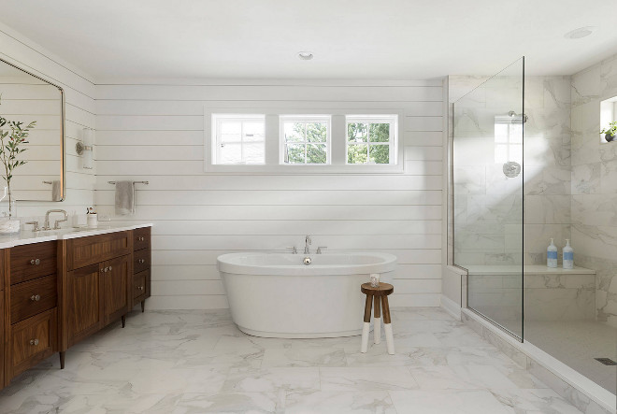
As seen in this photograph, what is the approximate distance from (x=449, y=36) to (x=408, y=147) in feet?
3.82

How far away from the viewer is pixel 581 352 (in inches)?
98.5

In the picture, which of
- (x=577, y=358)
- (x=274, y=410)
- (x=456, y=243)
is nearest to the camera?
(x=274, y=410)

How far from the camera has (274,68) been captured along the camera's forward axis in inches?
136

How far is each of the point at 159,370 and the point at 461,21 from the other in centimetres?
314

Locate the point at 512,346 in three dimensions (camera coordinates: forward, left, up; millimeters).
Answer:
(2543, -1410, -962)

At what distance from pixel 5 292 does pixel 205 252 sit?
189 centimetres

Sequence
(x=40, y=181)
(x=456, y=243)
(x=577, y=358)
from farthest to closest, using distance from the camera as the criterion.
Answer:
(x=456, y=243) > (x=40, y=181) > (x=577, y=358)

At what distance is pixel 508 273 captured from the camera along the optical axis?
9.07 feet

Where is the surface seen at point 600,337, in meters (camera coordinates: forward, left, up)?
(2.85, -2.26, -1.01)

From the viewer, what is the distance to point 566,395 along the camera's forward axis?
2006 millimetres

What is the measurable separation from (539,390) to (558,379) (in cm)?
12

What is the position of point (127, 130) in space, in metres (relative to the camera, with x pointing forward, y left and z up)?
(3.69, 1.81, 0.77)

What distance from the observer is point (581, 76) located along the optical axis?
353 centimetres

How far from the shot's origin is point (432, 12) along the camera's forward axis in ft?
8.10

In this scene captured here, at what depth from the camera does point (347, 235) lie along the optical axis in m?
3.75

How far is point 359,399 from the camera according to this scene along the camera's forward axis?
2031mm

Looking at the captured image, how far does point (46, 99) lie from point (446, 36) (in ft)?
10.5

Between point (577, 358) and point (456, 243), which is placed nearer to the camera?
point (577, 358)

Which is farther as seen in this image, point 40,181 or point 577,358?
point 40,181

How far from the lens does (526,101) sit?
366cm

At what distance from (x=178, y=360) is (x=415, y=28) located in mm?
2910
